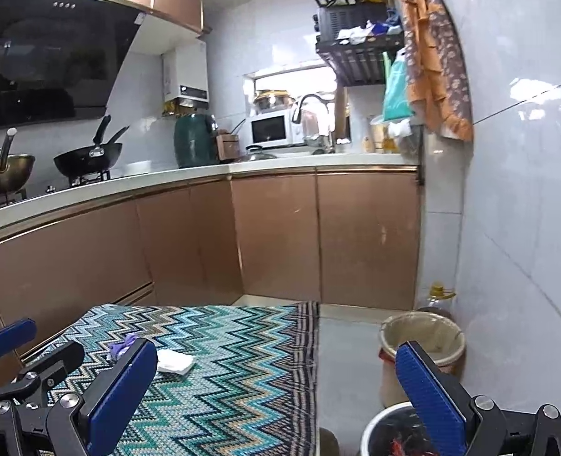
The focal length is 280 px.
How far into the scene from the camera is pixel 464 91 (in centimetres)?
60.9

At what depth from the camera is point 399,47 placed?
2.939 feet

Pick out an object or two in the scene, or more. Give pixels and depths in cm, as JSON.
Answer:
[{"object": "white-rimmed bin", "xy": [400, 450], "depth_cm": 42.6}, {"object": "oil bottle", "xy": [441, 298], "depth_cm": 83.1}]

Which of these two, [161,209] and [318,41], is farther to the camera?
[318,41]

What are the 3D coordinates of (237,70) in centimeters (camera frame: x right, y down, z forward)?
(-31.0, -117.1, 181.7)

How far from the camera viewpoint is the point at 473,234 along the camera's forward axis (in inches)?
27.34

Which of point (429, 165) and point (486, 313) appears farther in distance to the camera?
point (429, 165)

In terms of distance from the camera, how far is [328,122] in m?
1.65

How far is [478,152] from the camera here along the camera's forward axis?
62.1 centimetres

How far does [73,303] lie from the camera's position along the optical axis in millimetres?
621

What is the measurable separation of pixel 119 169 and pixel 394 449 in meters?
1.53

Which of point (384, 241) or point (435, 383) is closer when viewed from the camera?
point (435, 383)

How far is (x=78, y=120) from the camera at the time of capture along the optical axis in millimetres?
1071

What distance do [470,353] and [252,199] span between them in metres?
1.12

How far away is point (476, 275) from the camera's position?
0.64 m

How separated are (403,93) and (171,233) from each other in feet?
3.20

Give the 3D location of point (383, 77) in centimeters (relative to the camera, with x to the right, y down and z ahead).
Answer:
(58.2, -87.6, 136.5)

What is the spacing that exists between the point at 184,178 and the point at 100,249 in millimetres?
462
